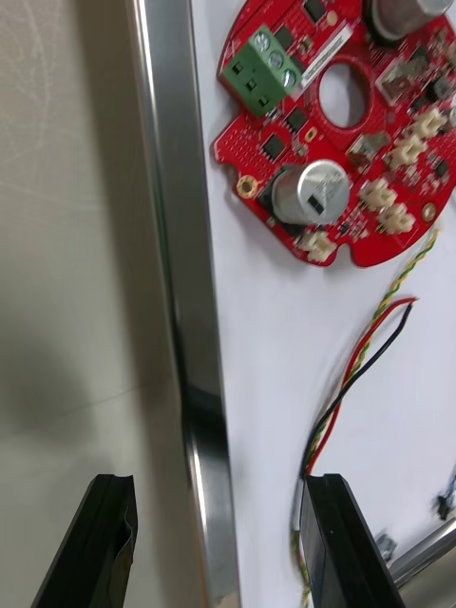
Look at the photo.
The scene depth at the desk at [66, 237] is 0.10 m.
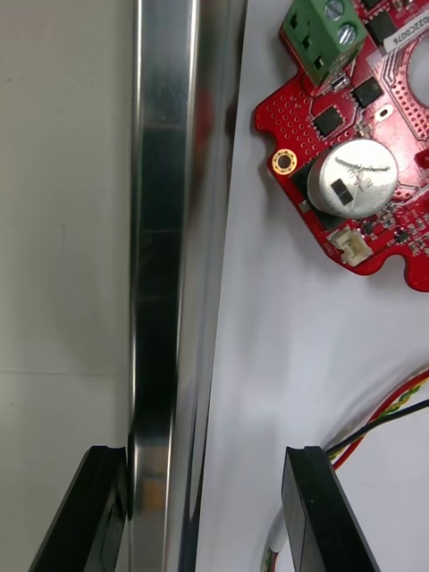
The scene depth at the red circuit board at [358, 180] is 0.07 m.
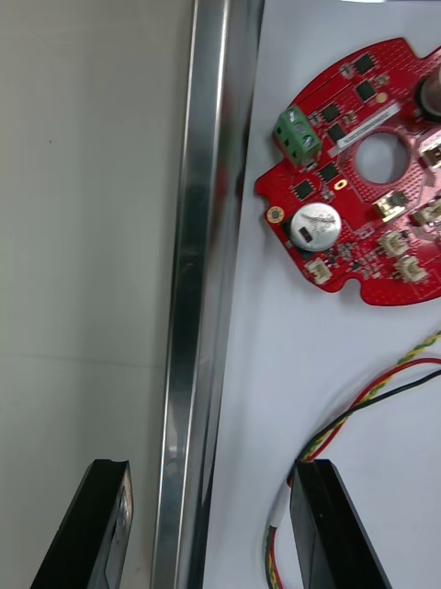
The scene depth at the bare table at [82, 231] is 0.15 m.
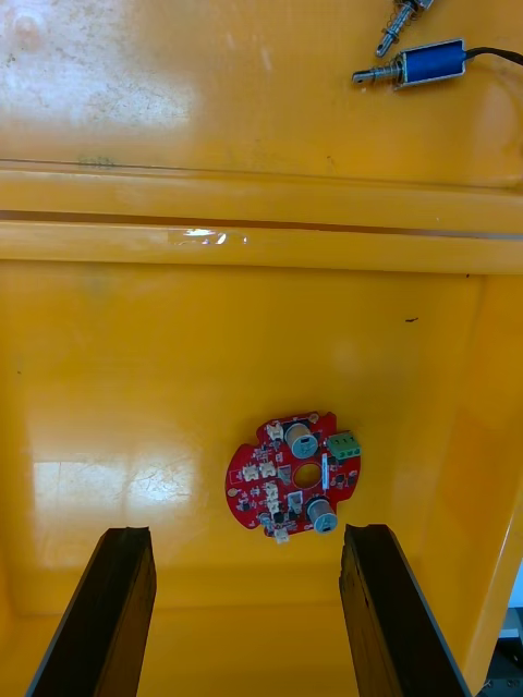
The scene depth at the yellow bin at [109, 359] is 0.25 m.
